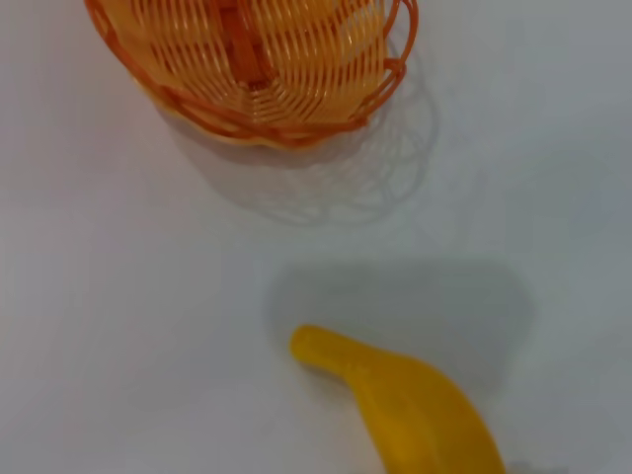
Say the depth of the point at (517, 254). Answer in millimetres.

245 mm.

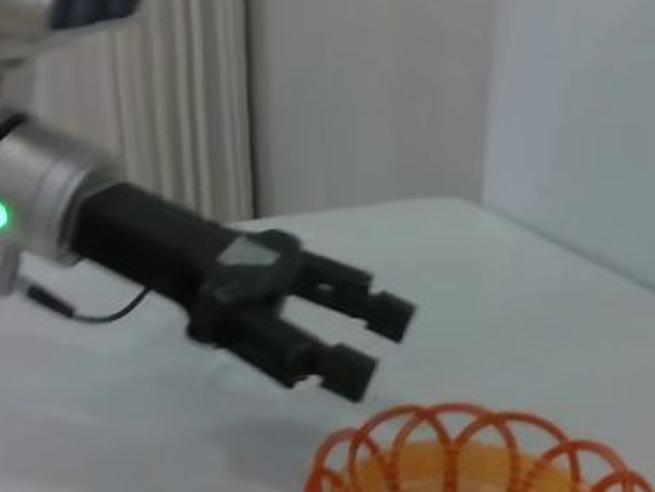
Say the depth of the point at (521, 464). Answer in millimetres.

429 mm.

